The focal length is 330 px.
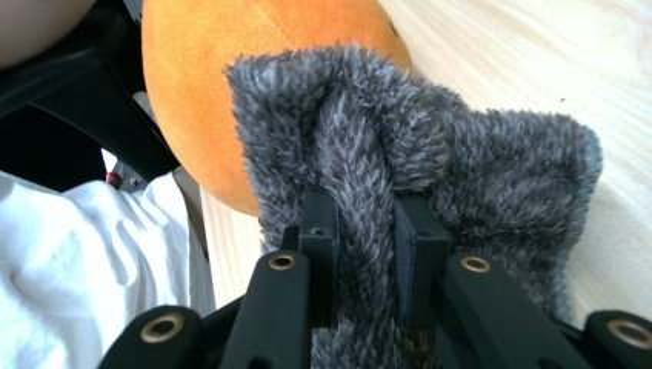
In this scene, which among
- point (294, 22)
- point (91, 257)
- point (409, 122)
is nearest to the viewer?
point (409, 122)

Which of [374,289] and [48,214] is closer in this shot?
[374,289]

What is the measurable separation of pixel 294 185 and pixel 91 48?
1.223 ft

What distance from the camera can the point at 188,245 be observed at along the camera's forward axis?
31.6cm

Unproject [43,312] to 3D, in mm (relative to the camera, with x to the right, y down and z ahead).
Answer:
(-210, 95, 247)

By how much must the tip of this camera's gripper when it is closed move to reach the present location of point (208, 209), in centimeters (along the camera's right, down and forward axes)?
(-8.4, 0.8, 10.3)

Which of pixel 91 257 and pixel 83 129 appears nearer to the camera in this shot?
pixel 91 257

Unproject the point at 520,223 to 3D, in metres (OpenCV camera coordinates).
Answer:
(0.057, 0.011, 0.097)

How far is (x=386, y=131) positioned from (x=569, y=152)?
2.14 inches

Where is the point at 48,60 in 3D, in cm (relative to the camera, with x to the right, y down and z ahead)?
(-29.0, -13.0, 34.7)

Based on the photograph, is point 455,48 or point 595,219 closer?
point 595,219

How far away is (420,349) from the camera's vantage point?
0.09 meters

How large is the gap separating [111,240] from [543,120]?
1.110 feet

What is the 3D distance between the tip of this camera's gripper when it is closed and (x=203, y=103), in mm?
75

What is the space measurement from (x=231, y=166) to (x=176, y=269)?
0.19 meters

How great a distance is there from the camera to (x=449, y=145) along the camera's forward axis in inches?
3.70

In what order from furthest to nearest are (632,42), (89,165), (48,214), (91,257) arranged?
(89,165), (48,214), (91,257), (632,42)

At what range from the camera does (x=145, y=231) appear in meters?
0.32

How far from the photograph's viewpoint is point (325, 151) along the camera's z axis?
87mm

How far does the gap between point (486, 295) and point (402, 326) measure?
0.03 meters

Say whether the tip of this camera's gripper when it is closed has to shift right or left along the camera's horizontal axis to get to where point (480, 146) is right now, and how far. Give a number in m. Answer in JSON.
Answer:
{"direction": "right", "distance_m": 0.035}

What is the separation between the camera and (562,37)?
173 millimetres

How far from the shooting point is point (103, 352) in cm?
24.2

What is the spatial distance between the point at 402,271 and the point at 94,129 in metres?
0.50

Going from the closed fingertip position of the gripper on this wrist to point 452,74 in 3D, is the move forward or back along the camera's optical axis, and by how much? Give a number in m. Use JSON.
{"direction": "forward", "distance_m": 0.078}

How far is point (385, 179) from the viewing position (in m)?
0.09

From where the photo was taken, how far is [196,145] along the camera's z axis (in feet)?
0.48
